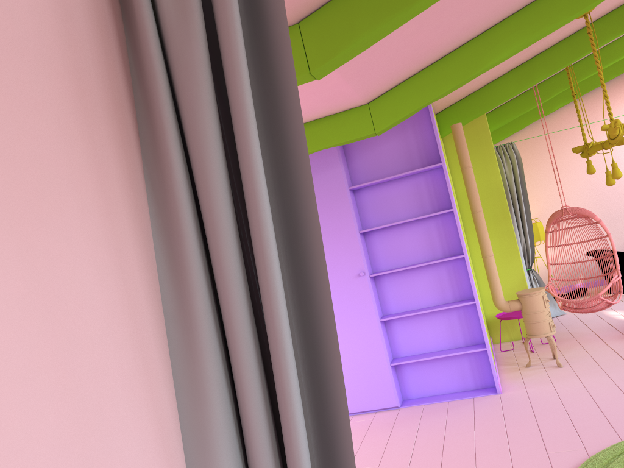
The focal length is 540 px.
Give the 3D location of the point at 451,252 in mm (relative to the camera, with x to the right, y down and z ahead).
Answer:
(1443, 128, 5601)

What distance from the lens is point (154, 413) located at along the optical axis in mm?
989

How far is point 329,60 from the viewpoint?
2.76 m

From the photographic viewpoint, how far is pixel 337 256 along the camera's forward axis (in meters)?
5.68

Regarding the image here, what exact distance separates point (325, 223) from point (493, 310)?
122 inches

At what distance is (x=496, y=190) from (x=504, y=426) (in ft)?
12.2

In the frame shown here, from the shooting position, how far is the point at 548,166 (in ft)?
33.2

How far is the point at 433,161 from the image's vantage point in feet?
18.4

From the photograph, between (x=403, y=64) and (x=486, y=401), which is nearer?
(x=403, y=64)

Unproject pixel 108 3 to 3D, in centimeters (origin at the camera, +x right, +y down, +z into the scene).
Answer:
(-44, -51, 116)

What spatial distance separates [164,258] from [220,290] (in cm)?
15

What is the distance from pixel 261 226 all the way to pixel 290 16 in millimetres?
2032

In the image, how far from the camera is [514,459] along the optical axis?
386 centimetres

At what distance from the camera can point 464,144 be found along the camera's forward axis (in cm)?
603

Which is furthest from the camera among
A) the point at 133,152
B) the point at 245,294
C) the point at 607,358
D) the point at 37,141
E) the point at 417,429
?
the point at 607,358

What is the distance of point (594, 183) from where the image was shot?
991 cm

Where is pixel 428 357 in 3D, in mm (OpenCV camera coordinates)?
(1182, 1193, 5503)

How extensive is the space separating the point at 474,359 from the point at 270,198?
4934 mm

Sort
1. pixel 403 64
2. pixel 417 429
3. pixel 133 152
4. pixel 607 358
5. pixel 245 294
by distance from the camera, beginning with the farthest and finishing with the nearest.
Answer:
1. pixel 607 358
2. pixel 417 429
3. pixel 403 64
4. pixel 133 152
5. pixel 245 294

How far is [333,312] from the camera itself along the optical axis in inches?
40.6

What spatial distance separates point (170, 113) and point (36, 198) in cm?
34

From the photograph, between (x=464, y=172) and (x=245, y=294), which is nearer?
(x=245, y=294)

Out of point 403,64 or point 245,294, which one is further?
point 403,64
